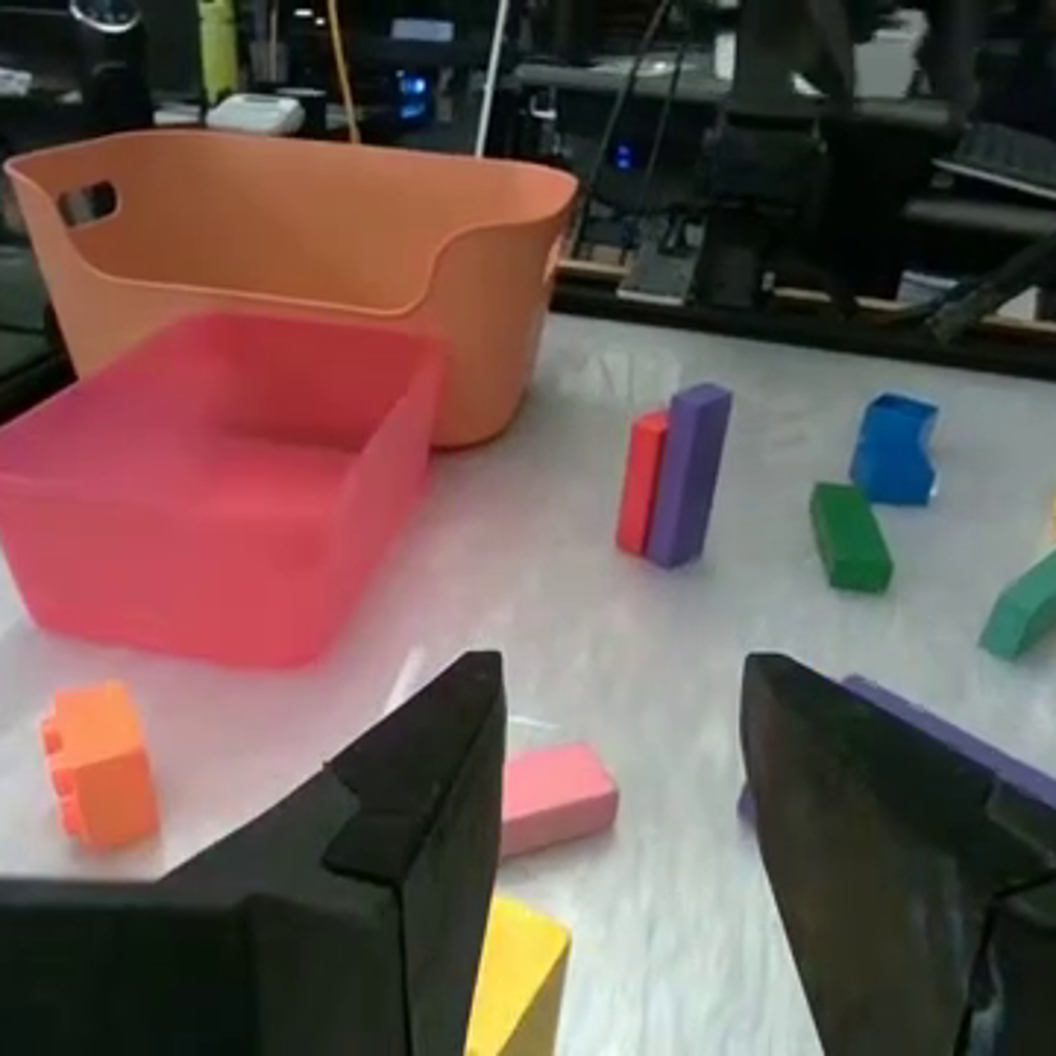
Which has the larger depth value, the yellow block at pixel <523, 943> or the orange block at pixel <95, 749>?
the orange block
